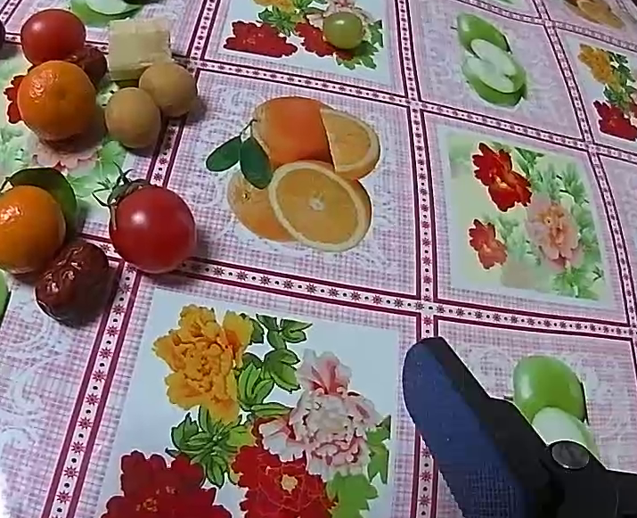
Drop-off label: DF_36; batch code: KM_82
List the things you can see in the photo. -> There are small oranges, tomatoes, wrinkled red dates, round tan fruits, a pale yellowish block, a green grape-like fruit and part of a gripper on a patterned tablecloth.
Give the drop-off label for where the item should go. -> The drop-off label is DF_36.
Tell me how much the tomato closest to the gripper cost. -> I can't tell what the tomato cost from a photo.
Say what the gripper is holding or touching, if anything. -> The gripper doesn't appear to be holding anything.
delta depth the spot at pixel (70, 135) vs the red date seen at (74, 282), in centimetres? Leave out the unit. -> 4.0
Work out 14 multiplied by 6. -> It's 84.
